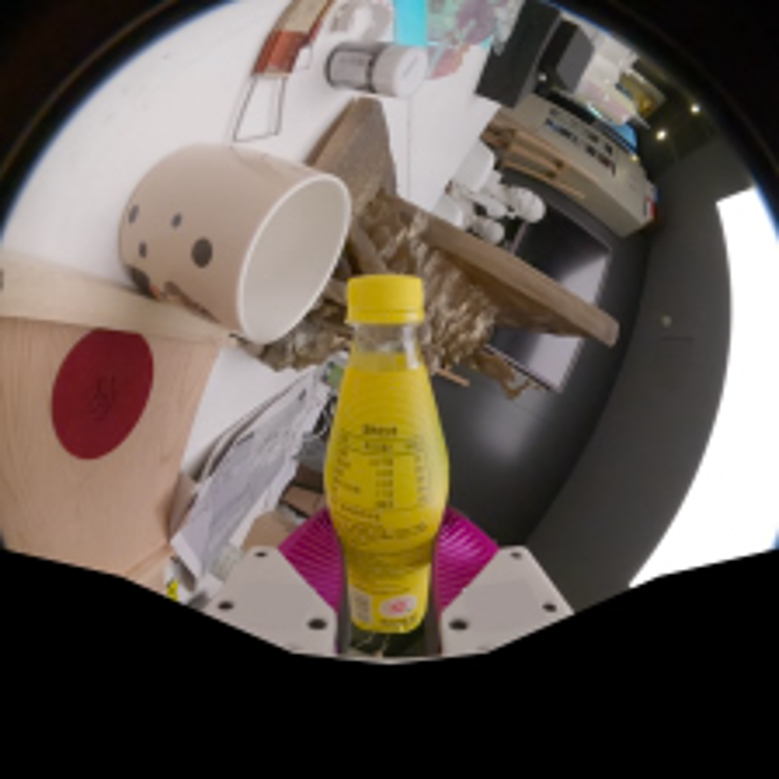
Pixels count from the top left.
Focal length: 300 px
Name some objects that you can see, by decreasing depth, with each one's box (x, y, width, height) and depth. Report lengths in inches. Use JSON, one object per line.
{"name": "black monitor", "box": [490, 202, 122, 191], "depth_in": 81.0}
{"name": "white figurine", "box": [469, 216, 35, 27], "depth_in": 78.3}
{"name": "white figurine", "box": [469, 191, 42, 28], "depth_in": 73.8}
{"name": "white figurine", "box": [483, 170, 25, 28], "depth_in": 71.1}
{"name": "white figurine", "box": [504, 188, 42, 35], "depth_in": 70.2}
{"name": "white figurine", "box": [452, 139, 45, 52], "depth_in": 49.0}
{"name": "white figurine", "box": [435, 195, 38, 35], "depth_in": 46.0}
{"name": "white plastic packet", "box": [170, 365, 160, 230], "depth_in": 17.6}
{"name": "beige spotted mug", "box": [118, 146, 233, 198], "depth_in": 3.2}

